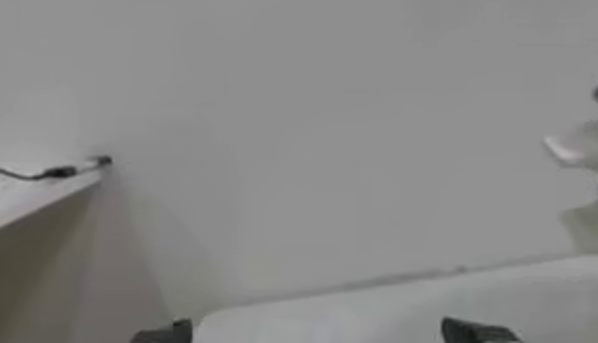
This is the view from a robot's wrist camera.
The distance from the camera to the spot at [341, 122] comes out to 75.3 cm.
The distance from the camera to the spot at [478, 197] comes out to 75.0 cm.
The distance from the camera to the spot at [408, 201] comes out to 76.1 cm.
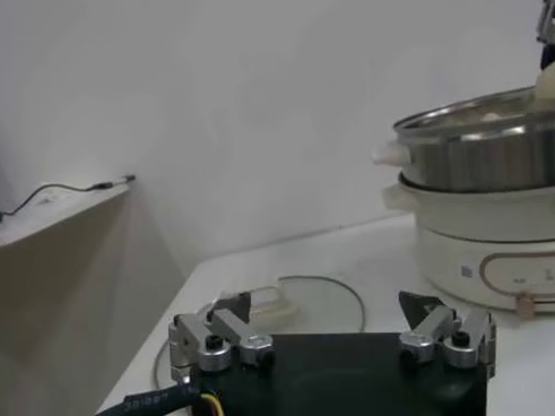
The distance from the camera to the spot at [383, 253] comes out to 63.5 cm.
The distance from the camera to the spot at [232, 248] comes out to 85.1 cm.
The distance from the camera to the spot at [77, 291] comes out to 90.6 cm.
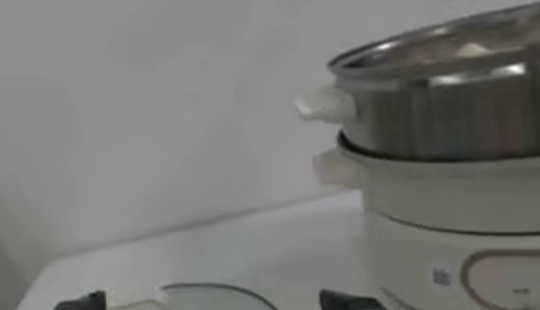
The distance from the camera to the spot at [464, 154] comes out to 39.8 cm.
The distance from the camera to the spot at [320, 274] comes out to 59.2 cm.
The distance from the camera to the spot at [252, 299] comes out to 56.2 cm.
